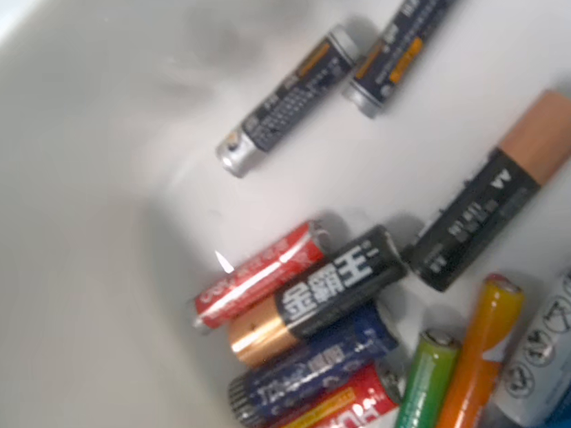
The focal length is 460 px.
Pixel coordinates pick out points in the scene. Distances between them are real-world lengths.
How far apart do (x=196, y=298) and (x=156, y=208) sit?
26 millimetres

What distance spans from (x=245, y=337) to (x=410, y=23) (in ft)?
0.286

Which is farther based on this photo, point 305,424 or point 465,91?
point 305,424

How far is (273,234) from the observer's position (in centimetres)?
12.8

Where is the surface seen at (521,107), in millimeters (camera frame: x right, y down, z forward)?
(56, -24, 105)

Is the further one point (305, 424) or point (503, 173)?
point (305, 424)

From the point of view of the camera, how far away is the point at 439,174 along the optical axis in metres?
0.113

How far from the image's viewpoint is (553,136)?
0.099 metres

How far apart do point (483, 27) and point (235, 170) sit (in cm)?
7.0

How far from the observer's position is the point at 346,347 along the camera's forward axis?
0.402 ft

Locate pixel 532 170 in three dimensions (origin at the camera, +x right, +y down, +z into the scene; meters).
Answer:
(0.057, -0.009, 0.101)

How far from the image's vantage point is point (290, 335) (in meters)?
0.126

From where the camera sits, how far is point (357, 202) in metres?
0.120

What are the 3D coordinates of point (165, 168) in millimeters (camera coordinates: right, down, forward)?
(-32, -12, 132)

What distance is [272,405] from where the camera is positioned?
0.131 meters

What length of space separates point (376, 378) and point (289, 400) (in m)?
0.025

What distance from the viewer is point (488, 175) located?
0.106m

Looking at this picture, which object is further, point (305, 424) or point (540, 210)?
point (305, 424)

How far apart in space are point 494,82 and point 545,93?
1.1 cm

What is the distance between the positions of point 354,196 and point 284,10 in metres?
0.047

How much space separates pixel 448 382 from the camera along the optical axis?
0.393 ft
